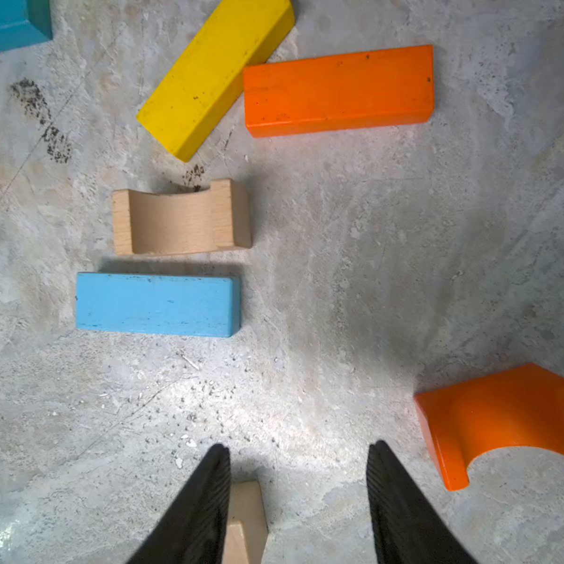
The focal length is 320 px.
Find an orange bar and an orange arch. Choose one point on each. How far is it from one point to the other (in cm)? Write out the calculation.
Orange bar: pixel (372, 89), depth ≈ 15.0 cm
Orange arch: pixel (523, 406), depth ≈ 14.1 cm
Offset across the image ≈ 15.1 cm
Depth offset = 15.0 - 14.1 = 0.9 cm
Straight-line distance = sqrt(offset across the image^2 + depth offset^2) = sqrt(15.1^2 + 0.9^2) = 15.1 cm
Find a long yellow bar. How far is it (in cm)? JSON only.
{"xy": [244, 30], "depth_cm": 15.7}
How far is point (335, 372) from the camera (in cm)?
16.7
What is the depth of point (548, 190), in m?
0.154
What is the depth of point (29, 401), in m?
0.189
